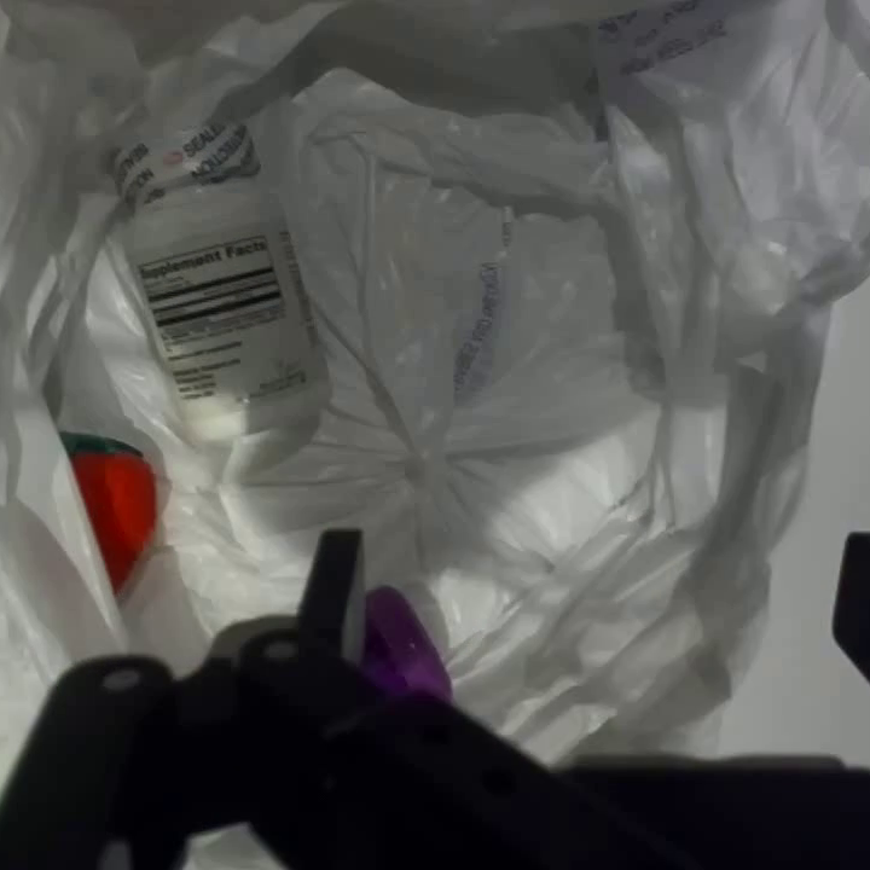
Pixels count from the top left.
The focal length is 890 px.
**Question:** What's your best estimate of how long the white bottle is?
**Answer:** around 8.0 centimetres

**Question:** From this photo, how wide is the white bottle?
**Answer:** around 4.3 centimetres

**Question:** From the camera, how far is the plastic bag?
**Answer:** around 30.5 centimetres

